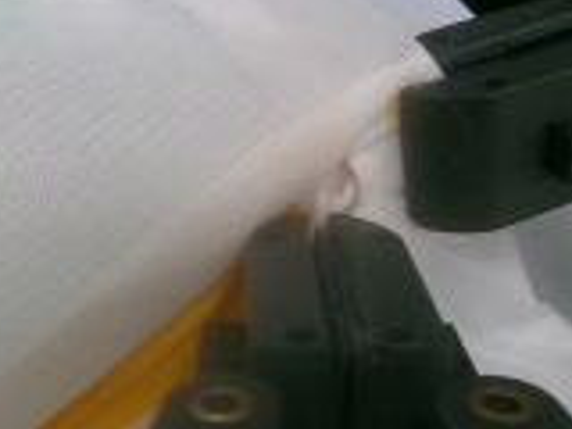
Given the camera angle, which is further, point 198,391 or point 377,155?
point 377,155

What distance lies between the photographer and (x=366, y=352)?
0.076m

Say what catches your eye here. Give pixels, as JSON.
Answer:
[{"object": "orange band", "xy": [94, 423]}]

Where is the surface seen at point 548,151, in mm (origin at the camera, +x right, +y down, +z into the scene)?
(42, -10, 128)

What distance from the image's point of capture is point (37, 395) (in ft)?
0.355

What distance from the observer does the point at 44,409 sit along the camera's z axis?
109mm

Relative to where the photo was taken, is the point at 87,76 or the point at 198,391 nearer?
the point at 198,391

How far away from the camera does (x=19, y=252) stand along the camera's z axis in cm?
11.1

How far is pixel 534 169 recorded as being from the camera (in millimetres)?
130

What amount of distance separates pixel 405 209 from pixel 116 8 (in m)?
0.067

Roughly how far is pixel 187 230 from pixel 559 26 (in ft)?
0.258

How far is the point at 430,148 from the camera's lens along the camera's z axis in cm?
12.9

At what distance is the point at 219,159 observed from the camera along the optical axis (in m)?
0.133

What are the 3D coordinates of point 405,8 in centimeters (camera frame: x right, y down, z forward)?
(3.7, -6.4, 24.7)

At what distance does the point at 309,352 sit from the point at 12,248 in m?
0.055

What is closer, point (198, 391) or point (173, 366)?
point (198, 391)

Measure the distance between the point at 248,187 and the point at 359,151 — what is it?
0.021m

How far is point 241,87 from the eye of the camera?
0.144 m
